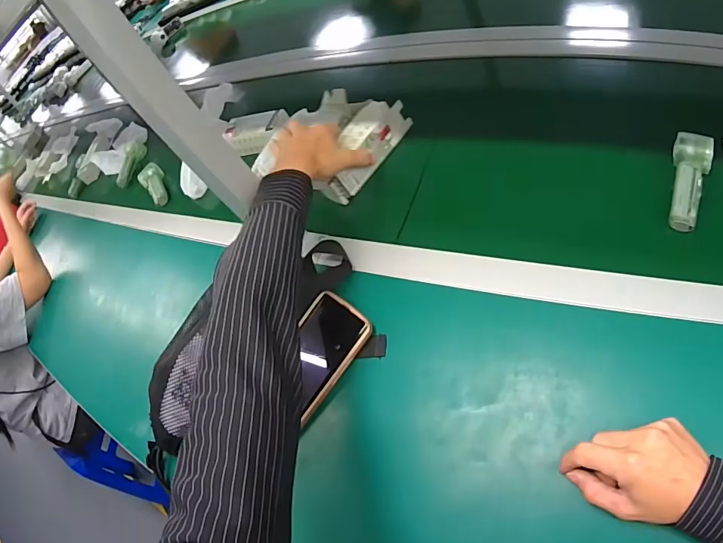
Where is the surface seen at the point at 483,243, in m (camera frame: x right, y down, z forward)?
(0.135, -0.031, 0.499)

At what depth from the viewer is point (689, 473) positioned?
0.259 metres

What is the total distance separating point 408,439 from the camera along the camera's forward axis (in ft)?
1.427

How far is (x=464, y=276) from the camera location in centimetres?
46.9

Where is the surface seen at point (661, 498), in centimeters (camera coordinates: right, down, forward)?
(21.3, 17.7, 26.2)

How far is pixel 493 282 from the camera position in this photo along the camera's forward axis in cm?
44.9

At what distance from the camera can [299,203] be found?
18.05 inches

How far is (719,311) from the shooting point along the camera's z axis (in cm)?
33.0

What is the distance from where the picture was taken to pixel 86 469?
1061mm

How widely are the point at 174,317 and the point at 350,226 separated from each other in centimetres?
30.6

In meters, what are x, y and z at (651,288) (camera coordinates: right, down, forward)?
(0.274, 0.020, 0.379)

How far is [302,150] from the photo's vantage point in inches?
20.48

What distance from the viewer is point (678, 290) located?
0.365 meters
